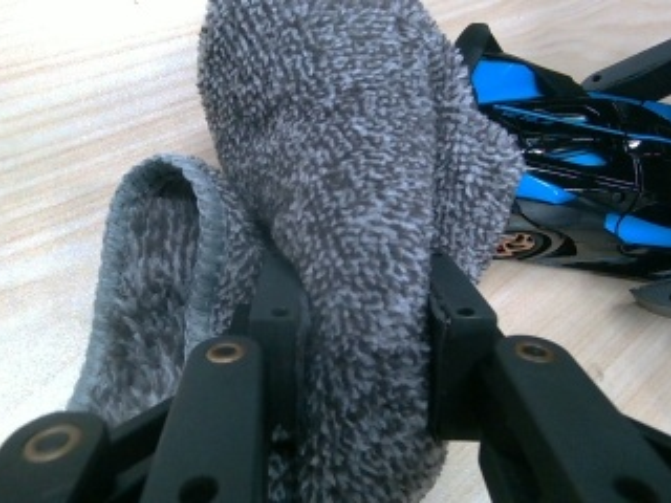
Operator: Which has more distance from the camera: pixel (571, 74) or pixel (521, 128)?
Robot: Pixel (571, 74).
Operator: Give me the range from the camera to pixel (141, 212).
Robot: 3.8 inches.
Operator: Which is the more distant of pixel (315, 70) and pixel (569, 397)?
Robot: Pixel (315, 70).
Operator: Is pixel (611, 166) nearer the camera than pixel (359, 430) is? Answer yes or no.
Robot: No.
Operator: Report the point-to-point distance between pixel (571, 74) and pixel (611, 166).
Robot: 3.4 inches.
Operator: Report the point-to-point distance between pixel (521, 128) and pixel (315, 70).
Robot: 3.4 inches.
